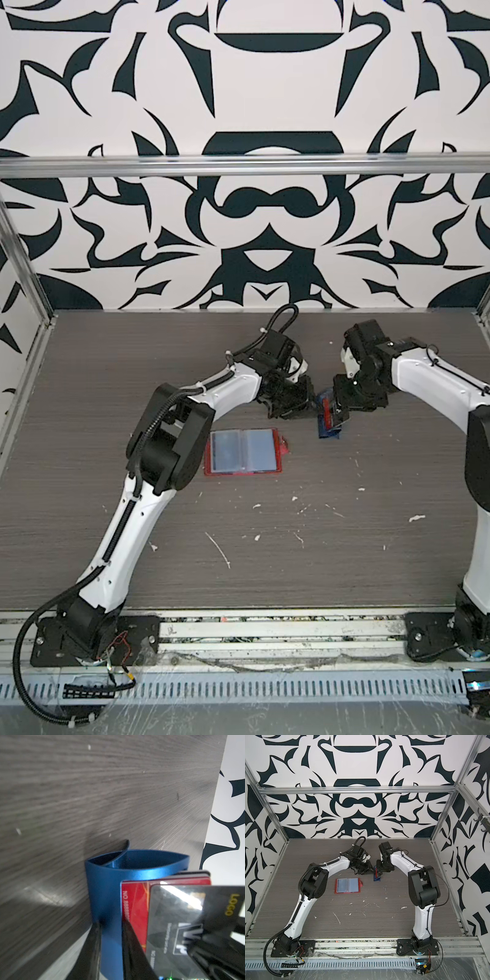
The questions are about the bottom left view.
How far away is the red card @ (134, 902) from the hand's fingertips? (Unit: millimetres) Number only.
37
